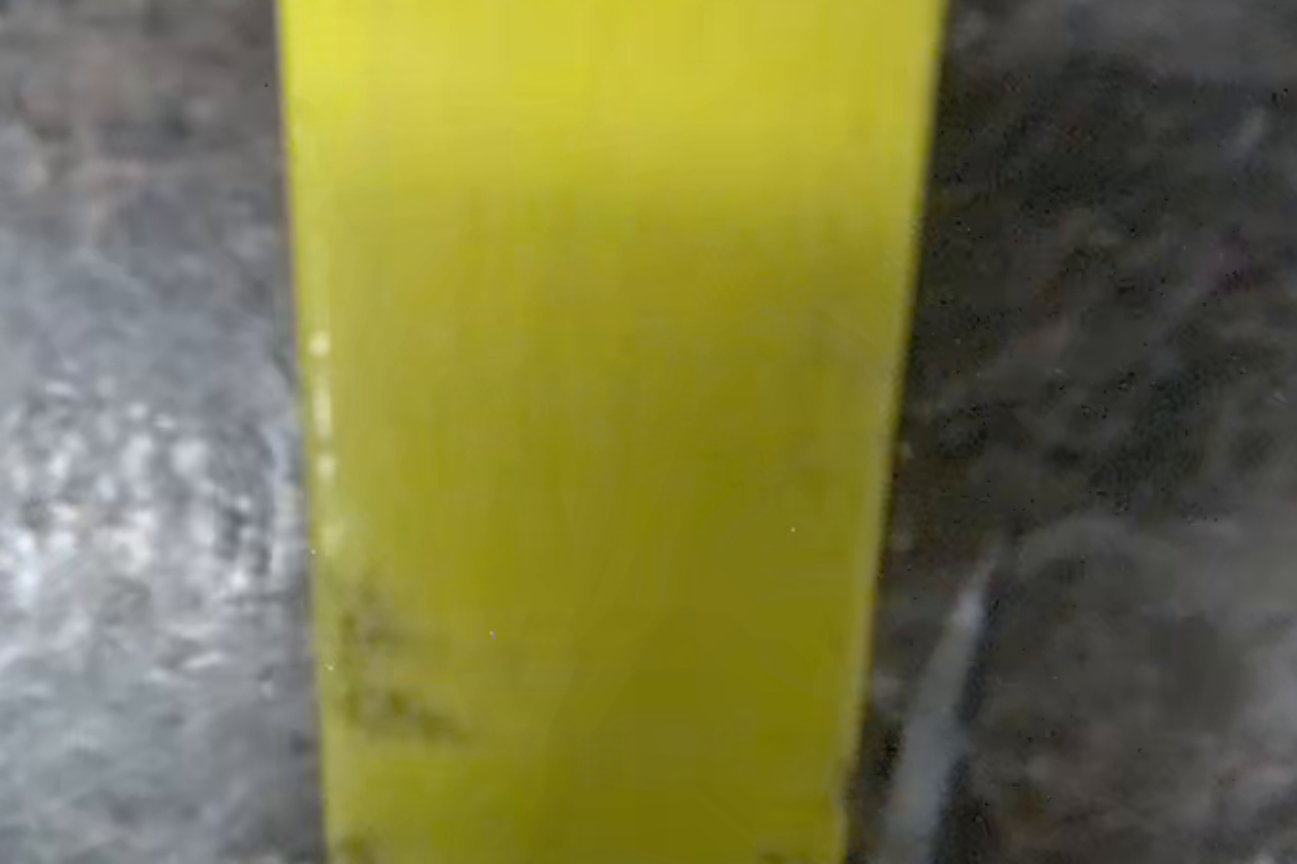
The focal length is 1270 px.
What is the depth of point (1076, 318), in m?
0.072
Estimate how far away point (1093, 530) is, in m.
0.077
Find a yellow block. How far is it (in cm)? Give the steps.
Pixel: (605, 407)
Edges: (314, 604), (868, 604)
Size in the image = 868 - 314 = 554 px
Actual size: about 2.8 cm
Depth = focal length * actual size / size in the image = 1270 * 2.8 / 554 = 6.4 cm
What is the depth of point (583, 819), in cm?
6.9
